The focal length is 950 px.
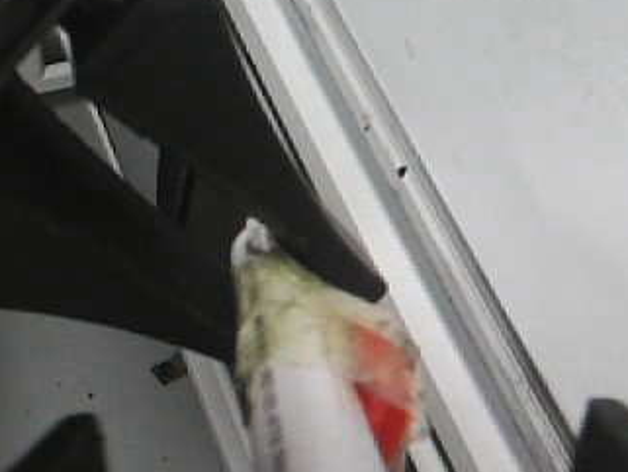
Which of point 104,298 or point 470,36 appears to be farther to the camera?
point 470,36

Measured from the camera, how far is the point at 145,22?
126mm

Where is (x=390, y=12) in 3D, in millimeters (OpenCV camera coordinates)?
(23, -67, 285)

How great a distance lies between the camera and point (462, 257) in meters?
0.282

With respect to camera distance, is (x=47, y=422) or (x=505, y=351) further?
(x=47, y=422)

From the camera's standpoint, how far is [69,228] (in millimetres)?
140

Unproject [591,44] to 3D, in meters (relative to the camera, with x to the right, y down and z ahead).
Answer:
(0.060, -0.041, 0.204)

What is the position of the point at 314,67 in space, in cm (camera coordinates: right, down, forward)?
(0.0, -6.5, 36.6)

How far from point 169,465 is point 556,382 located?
0.914m

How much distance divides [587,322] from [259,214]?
118mm

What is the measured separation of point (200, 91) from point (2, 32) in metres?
0.026

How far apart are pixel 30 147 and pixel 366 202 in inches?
8.05

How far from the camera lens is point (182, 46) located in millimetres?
129

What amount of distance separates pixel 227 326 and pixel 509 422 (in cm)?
16.9

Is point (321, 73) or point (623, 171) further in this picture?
point (321, 73)

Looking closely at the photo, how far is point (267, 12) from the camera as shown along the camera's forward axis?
382 mm

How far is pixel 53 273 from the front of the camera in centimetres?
14.3

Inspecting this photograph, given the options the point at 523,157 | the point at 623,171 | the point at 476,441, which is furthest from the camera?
the point at 476,441

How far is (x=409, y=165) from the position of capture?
296 millimetres

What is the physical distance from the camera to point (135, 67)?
128mm

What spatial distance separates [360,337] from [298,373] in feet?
0.053

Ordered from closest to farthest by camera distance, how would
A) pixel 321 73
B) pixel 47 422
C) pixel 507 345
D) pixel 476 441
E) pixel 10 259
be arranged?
pixel 10 259 → pixel 507 345 → pixel 476 441 → pixel 321 73 → pixel 47 422

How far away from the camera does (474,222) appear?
0.890ft
